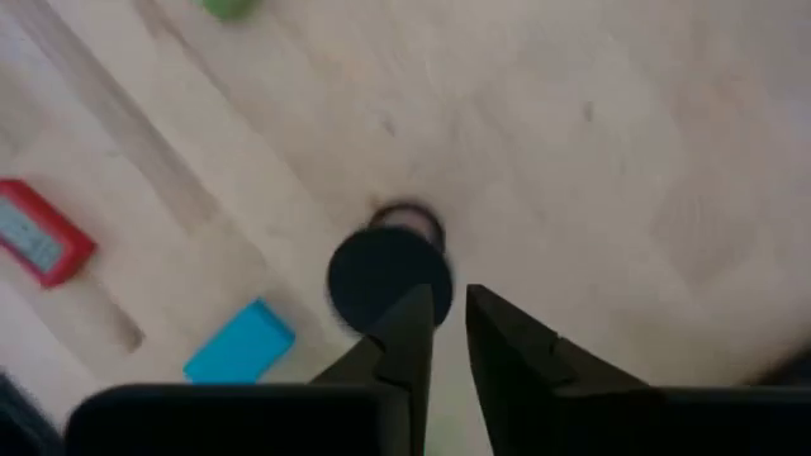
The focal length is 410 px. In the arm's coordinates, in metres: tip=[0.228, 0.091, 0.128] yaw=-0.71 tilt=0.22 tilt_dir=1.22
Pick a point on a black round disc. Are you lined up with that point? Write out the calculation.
Black round disc: pixel (384, 261)
Going straight down, the gripper lands at: (444, 263)
Error right in the image: about -0.021 m
Error up in the image: about 0.000 m
Image right, in the arm's axes = (cos(yaw), sin(yaw)) = (cos(-0.71), sin(-0.71)) = (0.758, -0.652)
Image up, in the arm's axes = (-sin(yaw), cos(yaw)) = (0.652, 0.758)
Move = error right * image right + error up * image up = -0.021 * (0.758, -0.652) + 0.000 * (0.652, 0.758) = (-0.016, 0.014) m
Target = tip + move = (0.228, 0.091) + (-0.016, 0.014) = (0.212, 0.105) m
Length of the move = sqrt((-0.016)^2 + 0.014^2) = 0.021 m
Lined up (within 0.02 m)? 0.021 >= 0.02, so no
